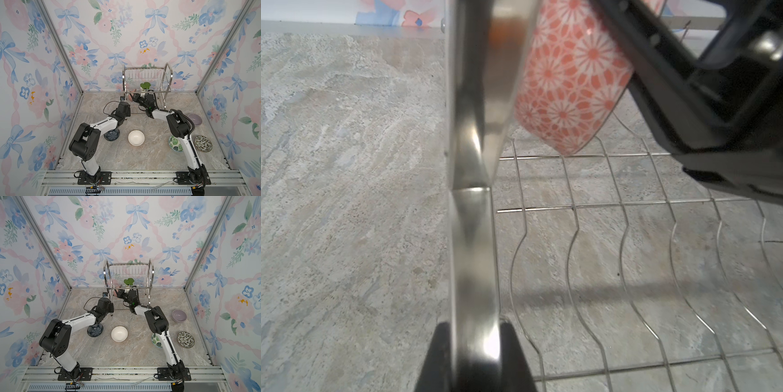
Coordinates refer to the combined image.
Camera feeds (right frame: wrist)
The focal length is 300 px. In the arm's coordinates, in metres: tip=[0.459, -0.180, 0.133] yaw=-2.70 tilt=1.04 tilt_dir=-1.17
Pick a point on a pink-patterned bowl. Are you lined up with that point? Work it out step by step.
Pink-patterned bowl: pixel (571, 67)
Spot straight below the gripper: (480, 340)
Gap right in the picture ≈ 0.032 m
Gap up in the picture ≈ 0.082 m
Picture right, in the arm's axes = (cos(yaw), sin(yaw)) = (cos(-2.70), sin(-2.70)) = (-0.904, -0.427)
Picture up, in the arm's axes = (-sin(yaw), cos(yaw)) = (0.427, -0.904)
Move = gap right * picture right + gap up * picture up = 0.032 * (-0.904, -0.427) + 0.082 * (0.427, -0.904) = (0.006, -0.088) m
Goal = tip + move = (0.459, -0.180) + (0.006, -0.088) = (0.465, -0.268) m
Length of the move = sqrt(0.006^2 + (-0.088)^2) = 0.088 m
Lined up (within 0.02 m)? 0.088 >= 0.02, so no
